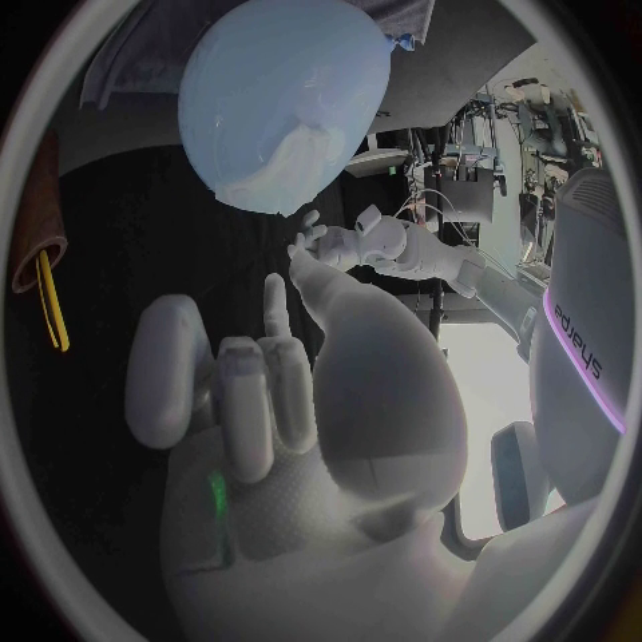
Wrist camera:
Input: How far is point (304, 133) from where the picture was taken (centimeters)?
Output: 9.4 cm.
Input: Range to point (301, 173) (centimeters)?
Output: Depth: 12.3 cm.
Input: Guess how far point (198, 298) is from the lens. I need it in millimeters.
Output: Depth: 584 mm.
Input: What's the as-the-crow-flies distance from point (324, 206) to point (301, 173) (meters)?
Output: The distance is about 1.947 m.
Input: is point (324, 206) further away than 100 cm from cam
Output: yes
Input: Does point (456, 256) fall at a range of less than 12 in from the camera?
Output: no
